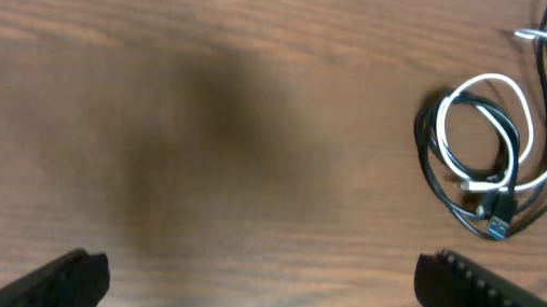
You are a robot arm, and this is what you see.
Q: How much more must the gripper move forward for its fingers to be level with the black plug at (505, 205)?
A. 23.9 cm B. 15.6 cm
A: B
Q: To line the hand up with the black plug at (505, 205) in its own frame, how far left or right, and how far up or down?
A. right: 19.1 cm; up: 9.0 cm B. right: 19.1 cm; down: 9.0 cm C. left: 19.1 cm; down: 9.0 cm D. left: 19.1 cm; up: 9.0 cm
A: B
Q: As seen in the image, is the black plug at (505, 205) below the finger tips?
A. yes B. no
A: B
